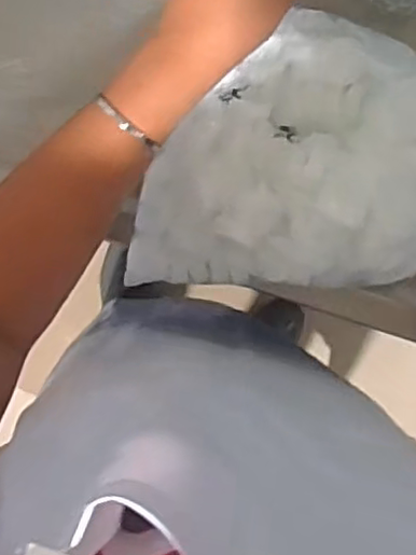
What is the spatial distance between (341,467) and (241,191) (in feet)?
0.647

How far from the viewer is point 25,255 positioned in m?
0.392

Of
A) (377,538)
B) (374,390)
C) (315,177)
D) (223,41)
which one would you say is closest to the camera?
(377,538)

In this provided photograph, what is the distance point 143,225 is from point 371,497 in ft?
0.790

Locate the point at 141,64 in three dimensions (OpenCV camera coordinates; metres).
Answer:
(-0.038, -0.124, 0.386)

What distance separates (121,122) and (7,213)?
3.30 inches

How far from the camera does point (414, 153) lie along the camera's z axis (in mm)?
443

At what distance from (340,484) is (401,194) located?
209 millimetres

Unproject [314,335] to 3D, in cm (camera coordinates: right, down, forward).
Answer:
(20.8, 11.2, 139.6)

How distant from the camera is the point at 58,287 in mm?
416

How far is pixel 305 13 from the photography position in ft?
1.496

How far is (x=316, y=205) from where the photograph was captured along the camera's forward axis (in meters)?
0.434

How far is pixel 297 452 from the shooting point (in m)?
0.303

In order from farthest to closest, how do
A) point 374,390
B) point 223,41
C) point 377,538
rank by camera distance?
point 374,390, point 223,41, point 377,538

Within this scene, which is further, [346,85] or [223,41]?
[346,85]

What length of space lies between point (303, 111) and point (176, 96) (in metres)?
0.118

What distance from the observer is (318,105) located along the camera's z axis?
0.462m

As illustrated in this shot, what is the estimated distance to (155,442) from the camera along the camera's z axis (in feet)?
0.769

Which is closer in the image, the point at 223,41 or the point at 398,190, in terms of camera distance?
the point at 223,41

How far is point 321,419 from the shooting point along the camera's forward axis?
0.361m

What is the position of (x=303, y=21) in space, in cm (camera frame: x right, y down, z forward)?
(6.5, -17.3, 45.3)

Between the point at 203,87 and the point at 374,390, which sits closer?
the point at 203,87

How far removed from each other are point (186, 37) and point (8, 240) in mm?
155
